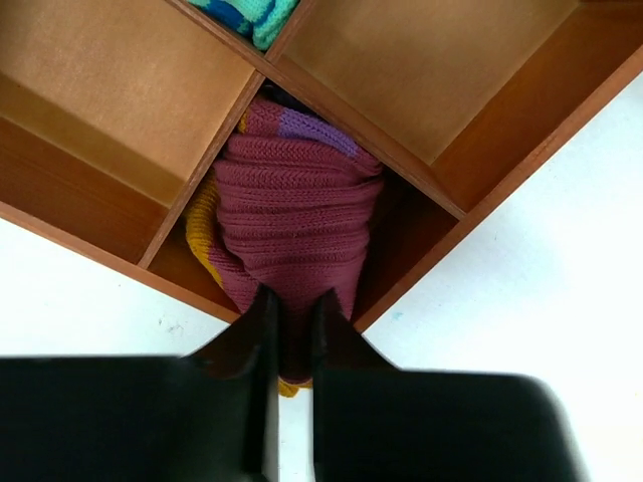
Operator: Is pixel <437, 57> out past 200 mm from the camera?
Robot: nope
Operator: What's the 3D distance pixel <626, 144> to pixel <419, 284> in mm?
Robot: 117
Operator: Pixel <626, 144> is how far from the camera in mm?
Robot: 181
Operator: Could you check if pixel <257, 153> is closer to the camera than 300 mm?
Robot: yep
